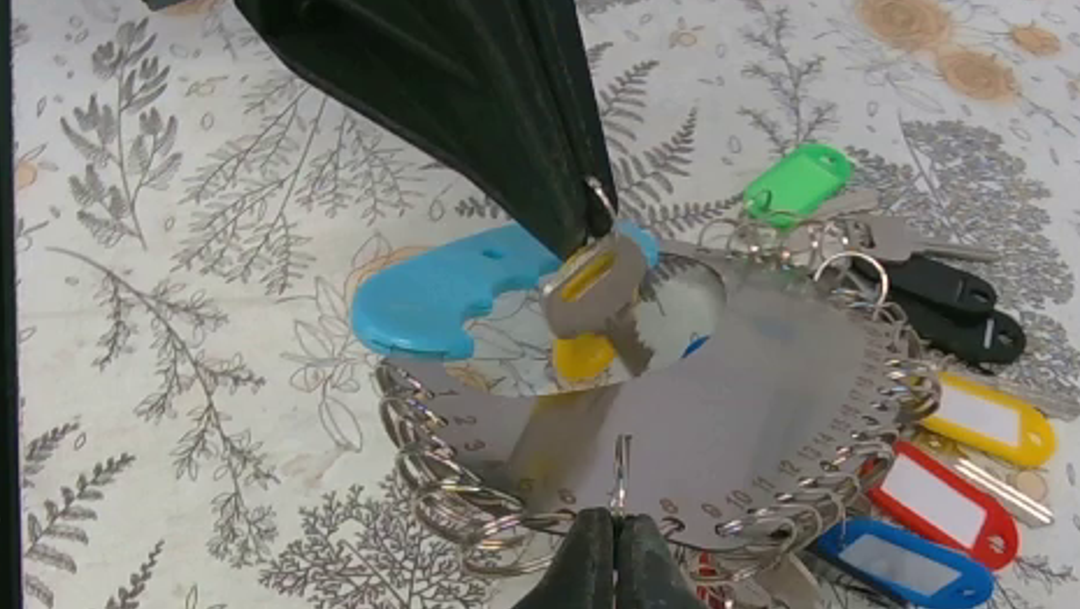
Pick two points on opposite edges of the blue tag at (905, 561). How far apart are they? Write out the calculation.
Physical size ≈ 1.7 cm
Opposite edges: (893, 593), (917, 535)
Apparent size = √((917 - 893)² + (593 - 535)²) = 63 px
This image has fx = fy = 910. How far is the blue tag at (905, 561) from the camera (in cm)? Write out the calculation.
Depth = focal length × physical size / apparent size = 910 × 1.7 / 63 = 24.6 cm
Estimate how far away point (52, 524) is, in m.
0.234
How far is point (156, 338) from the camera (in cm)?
26.5
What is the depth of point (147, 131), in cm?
30.6
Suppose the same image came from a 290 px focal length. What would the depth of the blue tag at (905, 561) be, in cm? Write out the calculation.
Depth = focal length × physical size / apparent size = 290 × 1.7 / 63 = 7.8 cm
